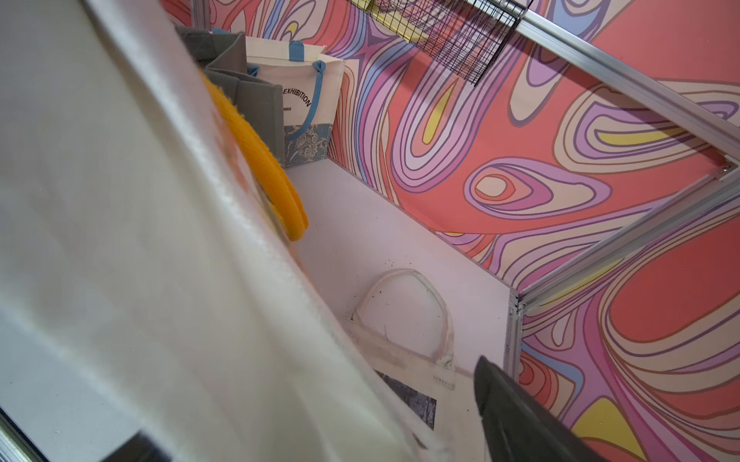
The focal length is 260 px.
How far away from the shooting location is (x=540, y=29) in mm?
447

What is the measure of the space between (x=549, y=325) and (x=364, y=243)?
47.7cm

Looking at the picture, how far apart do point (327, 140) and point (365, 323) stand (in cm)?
47.3

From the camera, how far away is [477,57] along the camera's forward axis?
533mm

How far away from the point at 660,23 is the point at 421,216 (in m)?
0.536

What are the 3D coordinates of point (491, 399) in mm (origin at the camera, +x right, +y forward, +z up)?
(48, 93, -56)

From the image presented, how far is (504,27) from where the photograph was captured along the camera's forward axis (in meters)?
0.486

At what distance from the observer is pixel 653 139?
465 millimetres

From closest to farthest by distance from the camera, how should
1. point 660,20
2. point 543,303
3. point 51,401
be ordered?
point 51,401, point 660,20, point 543,303

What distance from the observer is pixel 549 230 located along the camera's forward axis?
24.61 inches

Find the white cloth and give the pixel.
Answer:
(120,239)

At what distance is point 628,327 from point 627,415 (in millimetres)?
141

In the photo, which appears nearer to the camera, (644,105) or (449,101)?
(644,105)

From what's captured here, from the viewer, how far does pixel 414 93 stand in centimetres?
62.7

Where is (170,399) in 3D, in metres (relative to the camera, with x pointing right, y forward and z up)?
(-0.054, 0.074, -0.045)

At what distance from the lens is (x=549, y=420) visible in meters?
0.067

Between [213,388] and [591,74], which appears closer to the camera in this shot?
[213,388]

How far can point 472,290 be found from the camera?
66.4 centimetres
